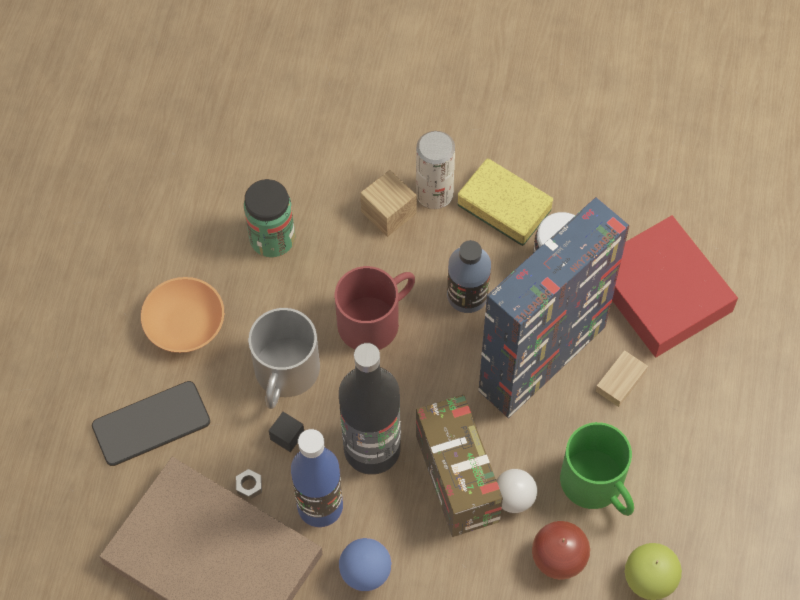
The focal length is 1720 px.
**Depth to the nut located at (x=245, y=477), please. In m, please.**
Roughly 2.27 m.

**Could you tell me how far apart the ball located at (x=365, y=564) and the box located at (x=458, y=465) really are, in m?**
approx 0.17 m

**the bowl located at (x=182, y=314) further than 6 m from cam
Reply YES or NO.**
NO

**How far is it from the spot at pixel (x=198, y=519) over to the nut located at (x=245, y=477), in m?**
Around 0.09 m.

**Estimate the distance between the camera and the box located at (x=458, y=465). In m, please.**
It's roughly 2.19 m from the lens.

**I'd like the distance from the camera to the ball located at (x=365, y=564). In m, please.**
2.16 m.

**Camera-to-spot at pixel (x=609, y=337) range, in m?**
Depth: 2.37 m.

